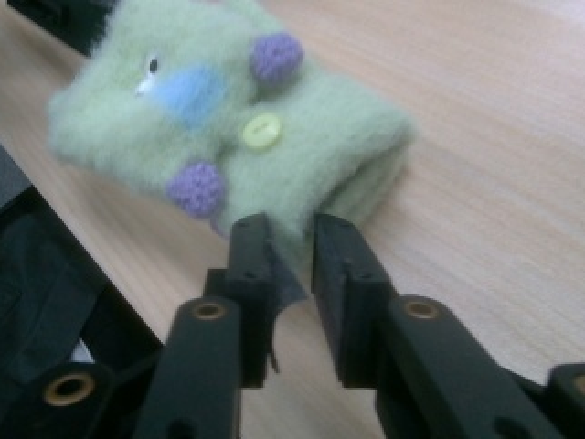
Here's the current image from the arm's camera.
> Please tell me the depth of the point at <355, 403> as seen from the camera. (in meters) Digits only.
0.115
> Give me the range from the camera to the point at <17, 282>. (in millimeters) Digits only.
276
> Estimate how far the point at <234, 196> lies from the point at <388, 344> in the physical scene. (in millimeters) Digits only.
48
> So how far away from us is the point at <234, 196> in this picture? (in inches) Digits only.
3.7
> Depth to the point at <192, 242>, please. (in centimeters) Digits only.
14.6
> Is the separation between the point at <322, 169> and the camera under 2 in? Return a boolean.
False
